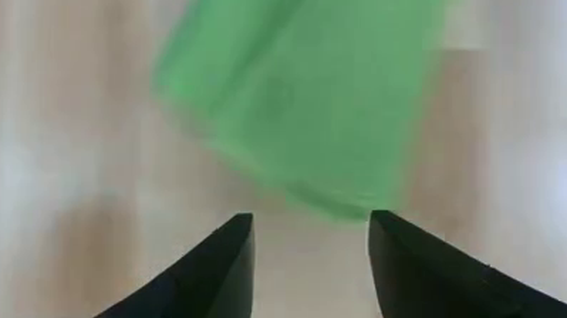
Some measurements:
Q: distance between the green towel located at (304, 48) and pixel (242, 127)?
0.037 m
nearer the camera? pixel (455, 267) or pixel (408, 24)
pixel (455, 267)
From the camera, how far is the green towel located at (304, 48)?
0.168 m
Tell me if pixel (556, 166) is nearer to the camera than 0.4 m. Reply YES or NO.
YES
